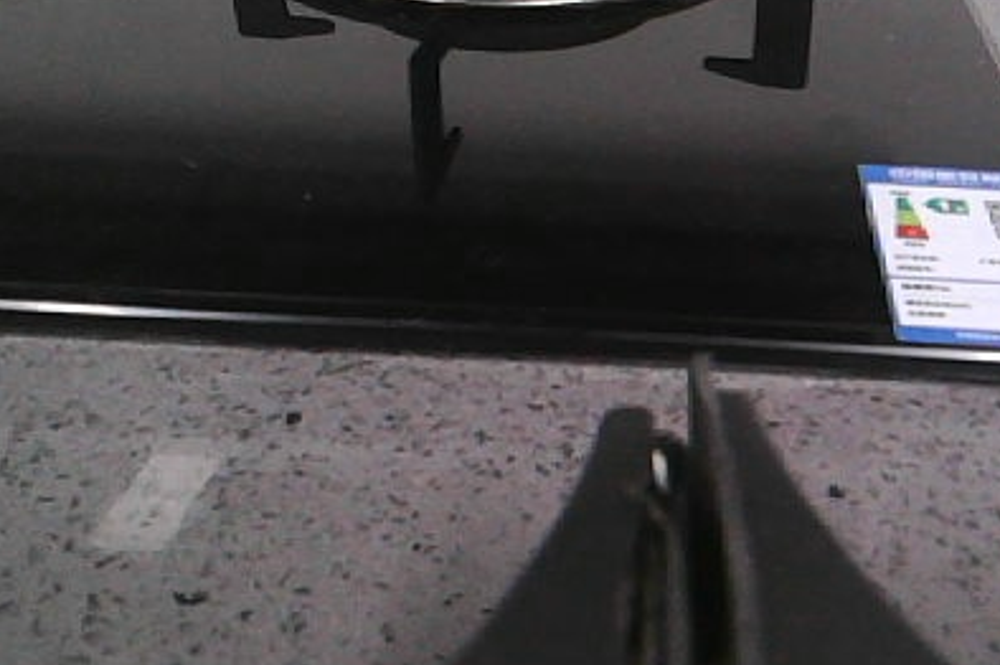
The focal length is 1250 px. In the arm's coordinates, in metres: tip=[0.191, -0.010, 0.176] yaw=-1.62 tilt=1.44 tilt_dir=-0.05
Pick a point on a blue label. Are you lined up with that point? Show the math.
Blue label: pixel (996, 257)
Spot straight below the gripper: below the image
Gap right in the image ≈ 0.066 m
Gap up in the image ≈ 0.128 m
Image right, in the arm's axes = (cos(yaw), sin(yaw)) = (cos(-1.62), sin(-1.62)) = (-0.049, -0.999)
Image up, in the arm's axes = (-sin(yaw), cos(yaw)) = (0.999, -0.049)
Move = gap right · image right + gap up · image up = 0.066 · (-0.049, -0.999) + 0.128 · (0.999, -0.049) = (0.125, -0.072) m
Goal = tip + move = (0.191, -0.010) + (0.125, -0.072) = (0.316, -0.082) m
Distance to move = √(0.125² + (-0.072)²) = 0.144 m
Lined up (within 0.02 m)? 0.144 ≥ 0.02, so no
